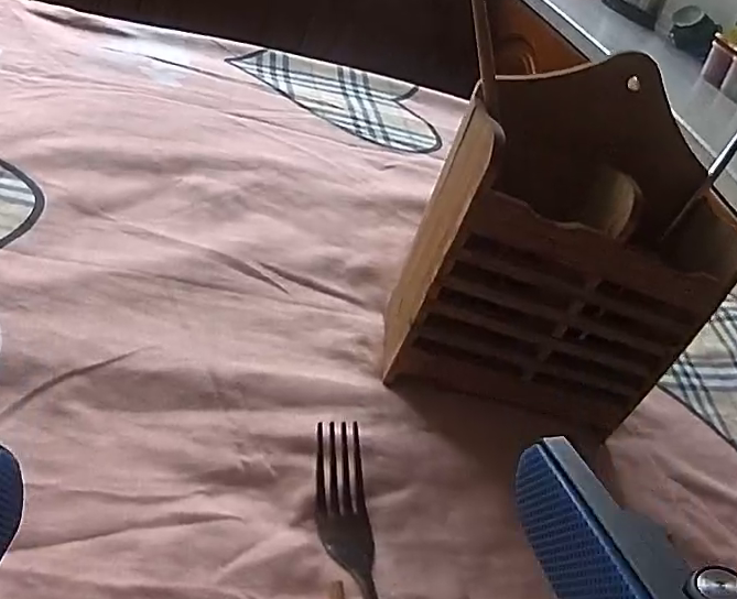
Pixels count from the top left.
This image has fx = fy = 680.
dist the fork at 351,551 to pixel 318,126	0.357 m
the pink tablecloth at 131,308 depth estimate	0.311 m
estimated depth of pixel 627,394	0.349 m
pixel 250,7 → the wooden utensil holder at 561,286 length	1.202 m
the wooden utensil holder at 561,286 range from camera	0.303 m
